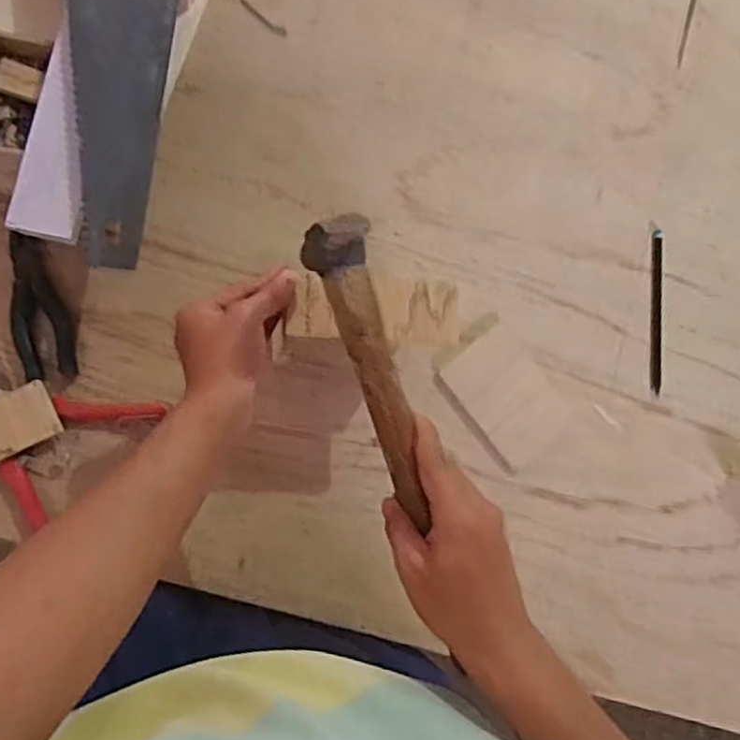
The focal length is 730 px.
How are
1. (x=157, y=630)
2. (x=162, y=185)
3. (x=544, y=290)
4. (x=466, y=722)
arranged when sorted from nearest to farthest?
1. (x=466, y=722)
2. (x=157, y=630)
3. (x=162, y=185)
4. (x=544, y=290)

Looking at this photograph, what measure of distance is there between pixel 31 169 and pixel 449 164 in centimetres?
38.4

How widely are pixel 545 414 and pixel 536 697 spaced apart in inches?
12.91

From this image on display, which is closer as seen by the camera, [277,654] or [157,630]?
[277,654]

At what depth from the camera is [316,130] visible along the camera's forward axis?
2.349ft

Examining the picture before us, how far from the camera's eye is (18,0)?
0.670 meters

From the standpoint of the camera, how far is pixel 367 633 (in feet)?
2.119

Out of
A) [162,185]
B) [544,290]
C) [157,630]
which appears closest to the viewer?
[157,630]

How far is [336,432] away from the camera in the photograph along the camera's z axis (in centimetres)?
67.3

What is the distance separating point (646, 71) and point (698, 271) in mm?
217

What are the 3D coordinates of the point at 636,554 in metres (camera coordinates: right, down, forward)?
(0.256, 0.179, 0.707)

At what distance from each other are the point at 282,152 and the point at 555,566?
18.58 inches

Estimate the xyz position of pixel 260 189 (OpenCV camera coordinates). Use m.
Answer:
(-0.105, -0.170, 0.695)

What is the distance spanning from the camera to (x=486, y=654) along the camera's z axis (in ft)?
1.375

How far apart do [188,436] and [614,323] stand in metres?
0.463

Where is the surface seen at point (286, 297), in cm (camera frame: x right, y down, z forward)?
(-6.2, -5.2, 53.2)

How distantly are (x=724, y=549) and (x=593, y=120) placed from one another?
449 mm

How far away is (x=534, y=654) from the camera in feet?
1.388

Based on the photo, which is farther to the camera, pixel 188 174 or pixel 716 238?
pixel 716 238

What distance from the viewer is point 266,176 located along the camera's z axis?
27.48 inches

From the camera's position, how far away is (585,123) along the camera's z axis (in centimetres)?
76.7

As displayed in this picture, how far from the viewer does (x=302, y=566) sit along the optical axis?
65.4 centimetres

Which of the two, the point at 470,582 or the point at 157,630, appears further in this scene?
the point at 157,630
